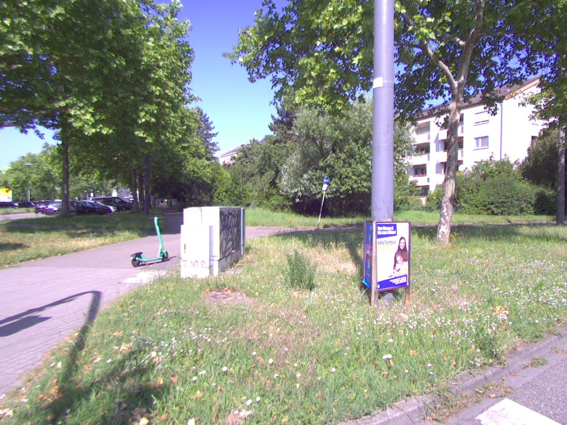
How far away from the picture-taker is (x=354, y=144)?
1067 inches

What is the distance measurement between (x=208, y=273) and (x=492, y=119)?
146 feet

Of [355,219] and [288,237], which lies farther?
[355,219]

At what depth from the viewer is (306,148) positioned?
29.2 metres

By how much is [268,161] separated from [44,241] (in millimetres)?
22597

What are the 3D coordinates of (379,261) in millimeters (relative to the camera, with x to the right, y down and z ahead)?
(1264, 621, 5218)

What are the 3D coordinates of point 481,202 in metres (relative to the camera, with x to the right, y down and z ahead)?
(17.16, -0.89, 33.96)

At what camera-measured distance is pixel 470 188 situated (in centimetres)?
3465

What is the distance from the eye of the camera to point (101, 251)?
1322 cm

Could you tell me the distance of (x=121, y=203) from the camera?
55.0 meters

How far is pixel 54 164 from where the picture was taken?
34865mm

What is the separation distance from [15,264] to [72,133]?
10.0m

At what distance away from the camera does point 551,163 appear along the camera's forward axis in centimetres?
3887

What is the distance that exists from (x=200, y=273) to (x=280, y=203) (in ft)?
87.7

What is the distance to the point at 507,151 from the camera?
3782cm

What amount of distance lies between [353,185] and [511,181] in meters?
17.5

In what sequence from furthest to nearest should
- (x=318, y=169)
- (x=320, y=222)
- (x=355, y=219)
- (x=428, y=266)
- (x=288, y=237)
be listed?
(x=318, y=169), (x=355, y=219), (x=320, y=222), (x=288, y=237), (x=428, y=266)

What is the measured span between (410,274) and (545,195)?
36181mm

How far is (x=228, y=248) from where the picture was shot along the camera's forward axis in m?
9.29

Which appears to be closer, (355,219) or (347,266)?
(347,266)

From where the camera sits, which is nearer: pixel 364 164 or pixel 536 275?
pixel 536 275

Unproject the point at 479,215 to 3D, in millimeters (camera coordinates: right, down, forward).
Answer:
(16335, 240, 32649)

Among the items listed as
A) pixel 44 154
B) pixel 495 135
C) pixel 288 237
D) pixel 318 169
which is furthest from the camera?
pixel 495 135
